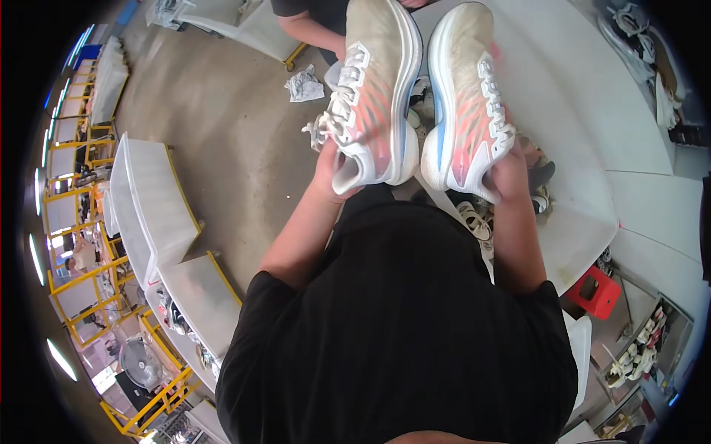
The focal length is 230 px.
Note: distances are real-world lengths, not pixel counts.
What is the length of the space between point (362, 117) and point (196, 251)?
268.5cm

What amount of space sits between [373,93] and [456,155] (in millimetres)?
118

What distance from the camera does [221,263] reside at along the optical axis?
6.441 feet

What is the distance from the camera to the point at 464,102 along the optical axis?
19.7 centimetres

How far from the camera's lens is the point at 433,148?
0.257m

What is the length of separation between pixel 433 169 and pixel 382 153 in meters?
0.069

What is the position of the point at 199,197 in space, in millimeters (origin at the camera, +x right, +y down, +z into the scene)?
(-1845, -346, 1875)

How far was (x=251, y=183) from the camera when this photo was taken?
1681mm

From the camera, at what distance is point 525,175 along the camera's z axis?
0.811ft

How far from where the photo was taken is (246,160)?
1.661 meters

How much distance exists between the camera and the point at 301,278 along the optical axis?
333 mm

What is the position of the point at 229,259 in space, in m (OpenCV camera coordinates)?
(-1.427, 0.303, 1.927)

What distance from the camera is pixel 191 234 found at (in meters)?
1.751

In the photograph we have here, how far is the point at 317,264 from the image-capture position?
0.336 m

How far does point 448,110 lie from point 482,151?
60 mm

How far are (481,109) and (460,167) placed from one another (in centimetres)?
7.6

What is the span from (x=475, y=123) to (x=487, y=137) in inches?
0.79

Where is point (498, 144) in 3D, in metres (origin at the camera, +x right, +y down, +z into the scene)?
(0.136, -0.092, 0.208)
